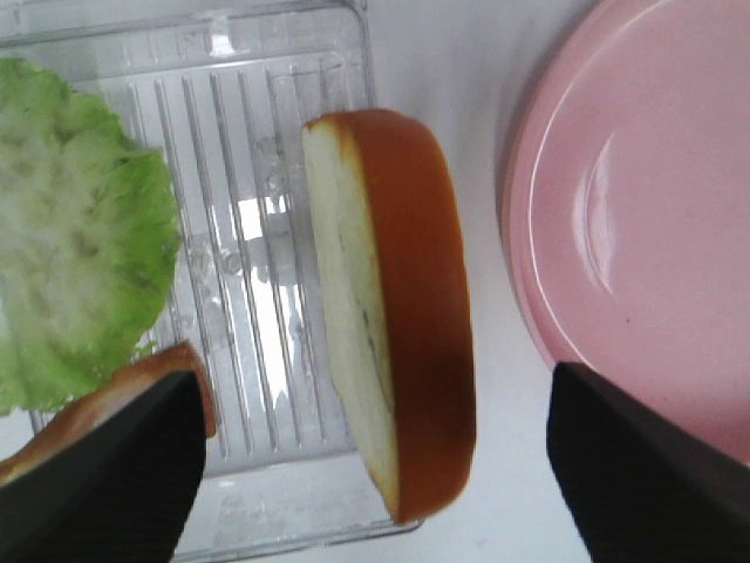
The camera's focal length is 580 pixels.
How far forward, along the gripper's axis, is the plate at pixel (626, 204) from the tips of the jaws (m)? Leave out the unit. 0.140
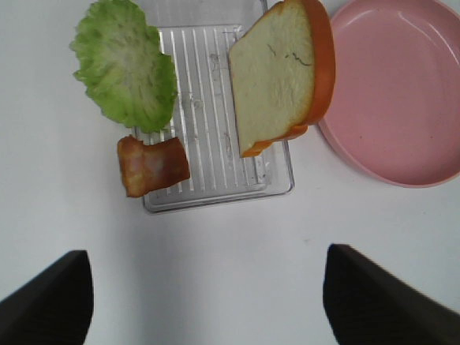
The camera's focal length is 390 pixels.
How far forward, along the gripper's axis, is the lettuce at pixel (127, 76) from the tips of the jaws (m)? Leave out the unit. 0.223
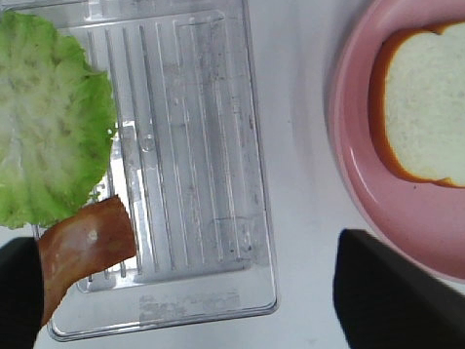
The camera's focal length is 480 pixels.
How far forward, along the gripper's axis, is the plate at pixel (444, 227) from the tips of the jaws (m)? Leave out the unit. 0.174
